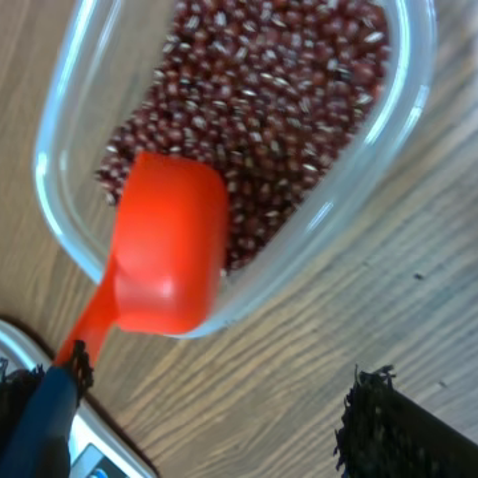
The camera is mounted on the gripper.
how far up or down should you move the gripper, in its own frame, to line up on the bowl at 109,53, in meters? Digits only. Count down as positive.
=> -0.07
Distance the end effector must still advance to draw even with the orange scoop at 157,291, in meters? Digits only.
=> 0.06
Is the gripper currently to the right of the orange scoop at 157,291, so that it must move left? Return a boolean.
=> True
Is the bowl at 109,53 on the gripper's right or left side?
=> left
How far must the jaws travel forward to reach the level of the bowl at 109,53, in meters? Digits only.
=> 0.11
